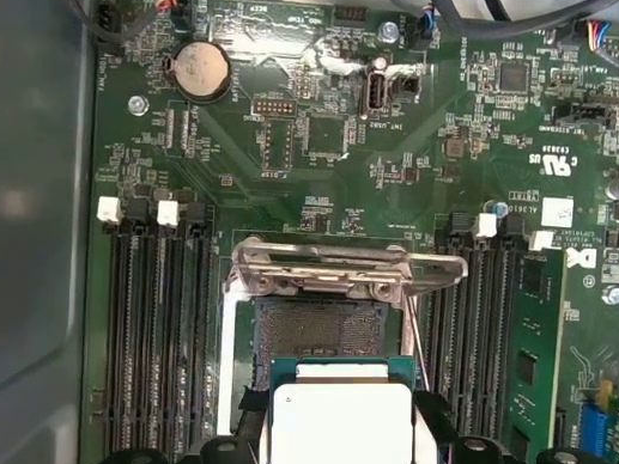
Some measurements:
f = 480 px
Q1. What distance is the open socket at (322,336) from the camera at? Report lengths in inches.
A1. 7.4 in, roughly.

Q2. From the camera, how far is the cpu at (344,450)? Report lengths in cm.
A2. Depth: 14.4 cm.

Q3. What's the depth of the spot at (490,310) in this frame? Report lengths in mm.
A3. About 190 mm.

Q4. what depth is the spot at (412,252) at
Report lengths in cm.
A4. That's 19.0 cm.

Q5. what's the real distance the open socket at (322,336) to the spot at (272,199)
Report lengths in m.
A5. Around 0.057 m, point to point.

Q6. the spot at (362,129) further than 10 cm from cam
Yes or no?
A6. Yes

